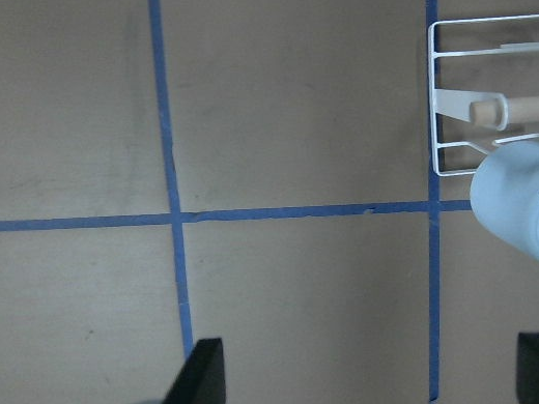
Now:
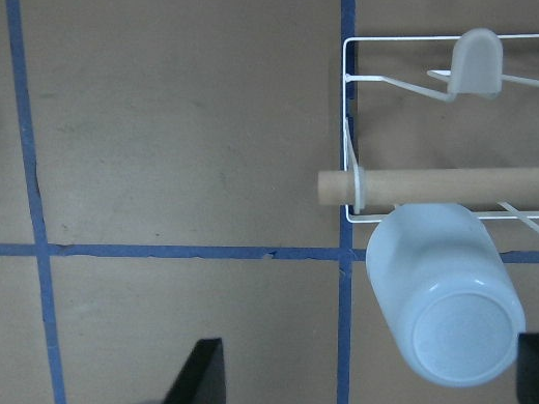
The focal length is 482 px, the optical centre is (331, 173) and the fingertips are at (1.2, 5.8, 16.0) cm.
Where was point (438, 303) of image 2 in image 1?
out of view
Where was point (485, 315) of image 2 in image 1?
out of view
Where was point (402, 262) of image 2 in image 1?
[516, 180]
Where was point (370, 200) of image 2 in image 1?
[514, 119]
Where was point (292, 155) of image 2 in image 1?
[388, 123]
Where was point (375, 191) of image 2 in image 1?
[517, 111]
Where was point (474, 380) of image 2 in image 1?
out of view
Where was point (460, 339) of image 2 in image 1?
out of view
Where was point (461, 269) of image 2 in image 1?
out of view
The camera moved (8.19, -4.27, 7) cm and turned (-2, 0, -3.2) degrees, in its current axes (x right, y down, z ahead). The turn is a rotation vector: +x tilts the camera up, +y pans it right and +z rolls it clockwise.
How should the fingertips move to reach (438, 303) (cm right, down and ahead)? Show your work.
Match in image 1: out of view, so can't triangulate
Estimated depth ≈ 20.9 cm
Right of the camera = (x - centre x) × depth / focal length = (438 - 331) × 20.9 / 482 = 4.6 cm
Down from the camera = (y - centre y) × depth / focal length = (303 - 173) × 20.9 / 482 = 5.6 cm
From the fingertips = (right, down, depth) - fingertips = (4.6, 5.6, 20.9) - (1.2, 5.8, 16.0) = (3.4, -0.2, 4.9) cm
Between the fingers? no
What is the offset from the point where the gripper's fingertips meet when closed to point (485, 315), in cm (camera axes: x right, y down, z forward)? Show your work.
Match in image 1: out of view, so can't triangulate
Estimated depth ≈ 20.9 cm
Right of the camera = (x - centre x) × depth / focal length = (485 - 331) × 20.9 / 482 = 6.7 cm
Down from the camera = (y - centre y) × depth / focal length = (315 - 173) × 20.9 / 482 = 6.2 cm
From the fingertips = (right, down, depth) - fingertips = (6.7, 6.2, 20.9) - (1.2, 5.8, 16.0) = (5.5, 0.4, 4.9) cm
Between the fingers? no
